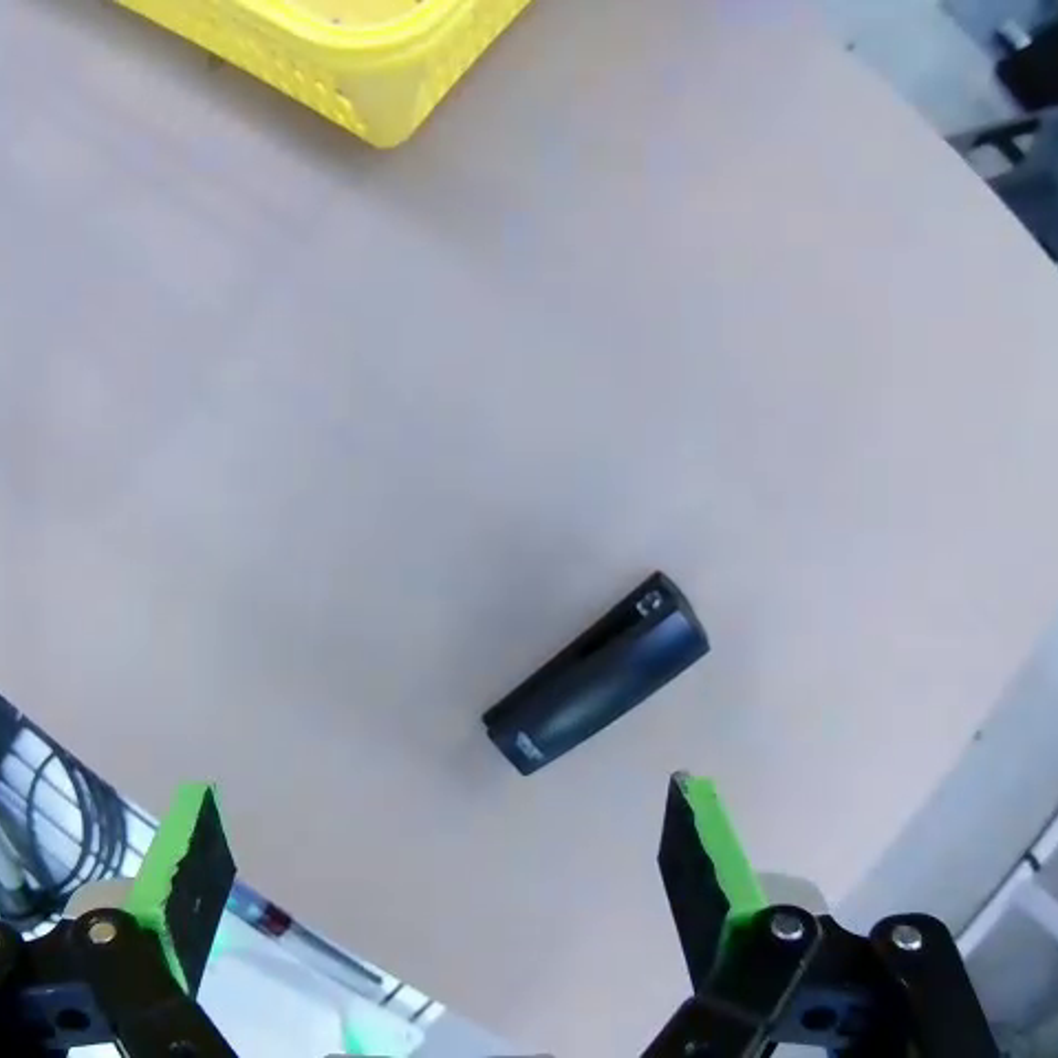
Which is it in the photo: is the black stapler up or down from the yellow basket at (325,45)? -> down
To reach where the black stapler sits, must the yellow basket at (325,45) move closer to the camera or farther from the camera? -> farther
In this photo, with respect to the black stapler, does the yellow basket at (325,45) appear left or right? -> left
